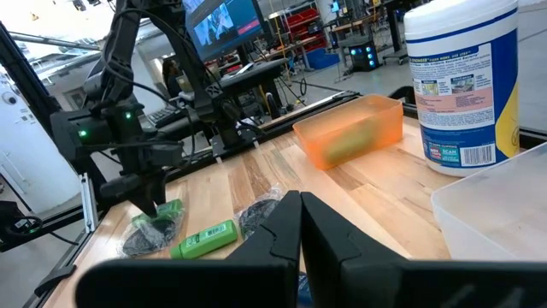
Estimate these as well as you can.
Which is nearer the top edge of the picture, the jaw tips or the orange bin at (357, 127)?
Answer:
the orange bin at (357, 127)
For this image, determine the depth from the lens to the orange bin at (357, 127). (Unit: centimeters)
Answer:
roughly 47 cm
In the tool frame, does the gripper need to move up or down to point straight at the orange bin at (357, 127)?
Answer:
down
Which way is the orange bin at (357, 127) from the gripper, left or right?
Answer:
right
